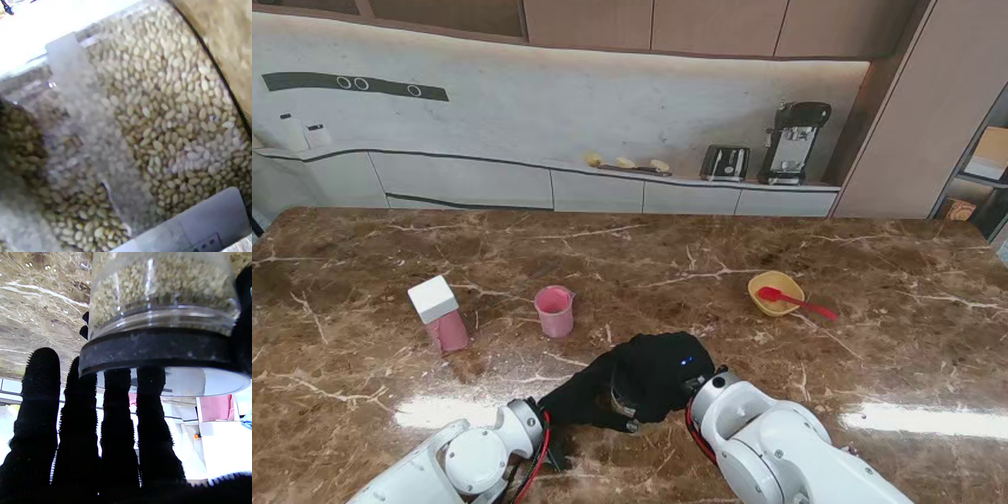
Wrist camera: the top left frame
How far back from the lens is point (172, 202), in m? Looking through the camera, point (172, 202) is about 0.084 m away.
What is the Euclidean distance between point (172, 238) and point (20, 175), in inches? Point (20, 175) lies at a distance from point (172, 238) of about 1.4 in.
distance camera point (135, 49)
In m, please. In camera coordinates, point (135, 49) has a depth of 0.091 m.
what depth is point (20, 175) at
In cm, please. Point (20, 175) is at a depth of 8.6 cm.
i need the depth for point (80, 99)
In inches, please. The range from the camera to point (80, 99) is 3.5 in.
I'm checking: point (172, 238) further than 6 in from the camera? No.
